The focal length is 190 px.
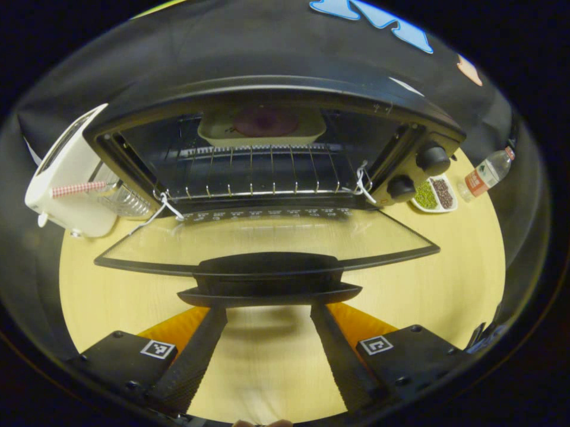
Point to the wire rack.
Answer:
(262, 175)

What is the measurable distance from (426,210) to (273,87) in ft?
1.058

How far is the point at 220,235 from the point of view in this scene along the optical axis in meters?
0.241

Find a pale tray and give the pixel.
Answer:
(262, 136)

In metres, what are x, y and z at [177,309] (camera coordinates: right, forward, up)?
(-0.134, 0.186, -0.141)

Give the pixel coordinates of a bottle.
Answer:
(485, 175)

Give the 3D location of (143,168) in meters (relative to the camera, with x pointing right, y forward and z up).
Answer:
(-0.136, 0.143, 0.052)

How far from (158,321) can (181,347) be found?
0.579 feet

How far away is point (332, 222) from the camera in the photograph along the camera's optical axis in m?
0.263

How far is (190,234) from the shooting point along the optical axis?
0.237 meters

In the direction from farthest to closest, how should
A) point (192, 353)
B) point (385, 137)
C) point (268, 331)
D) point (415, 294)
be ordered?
point (415, 294)
point (268, 331)
point (385, 137)
point (192, 353)

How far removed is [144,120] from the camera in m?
0.089

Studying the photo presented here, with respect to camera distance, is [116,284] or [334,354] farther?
[116,284]

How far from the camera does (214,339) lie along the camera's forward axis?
0.319 feet

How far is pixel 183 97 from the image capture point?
8.2 cm

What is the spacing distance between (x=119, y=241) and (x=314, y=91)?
34.0 cm

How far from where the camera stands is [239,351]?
0.168 metres

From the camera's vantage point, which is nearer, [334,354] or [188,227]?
[334,354]

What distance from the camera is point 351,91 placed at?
3.63 inches

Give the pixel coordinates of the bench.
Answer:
(452, 279)

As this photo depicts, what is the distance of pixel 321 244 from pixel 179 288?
19.9 cm
